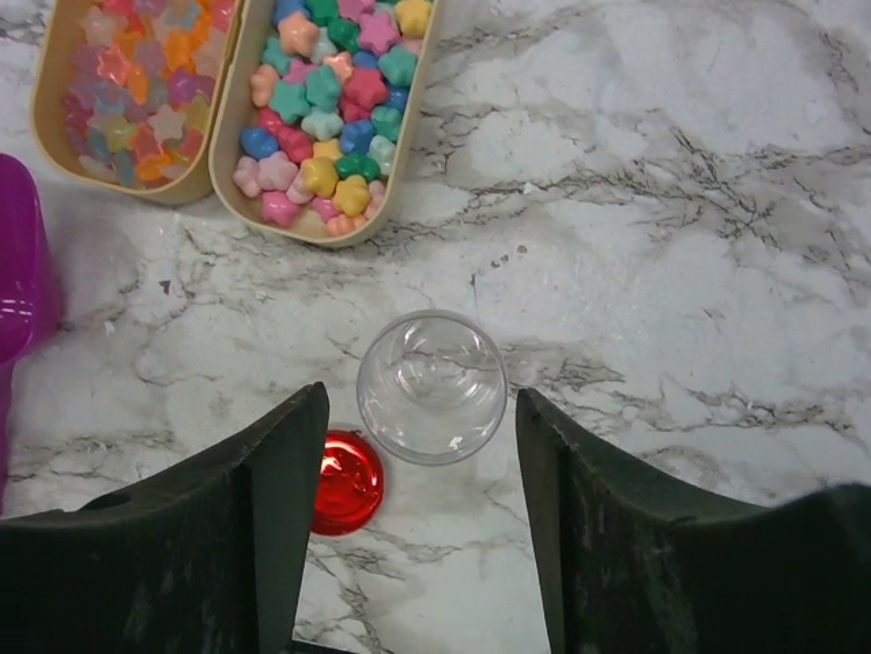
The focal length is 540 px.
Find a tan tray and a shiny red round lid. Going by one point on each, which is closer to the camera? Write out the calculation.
Tan tray: pixel (234, 112), depth ≈ 29.8 cm
Shiny red round lid: pixel (349, 497), depth ≈ 33.2 cm
Depths: 29.8 < 33.2
Closer: tan tray
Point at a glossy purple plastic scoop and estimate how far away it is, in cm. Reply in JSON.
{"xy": [29, 282], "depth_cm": 31.7}
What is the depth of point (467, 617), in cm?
33.9
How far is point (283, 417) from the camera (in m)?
0.123
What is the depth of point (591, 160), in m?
0.324
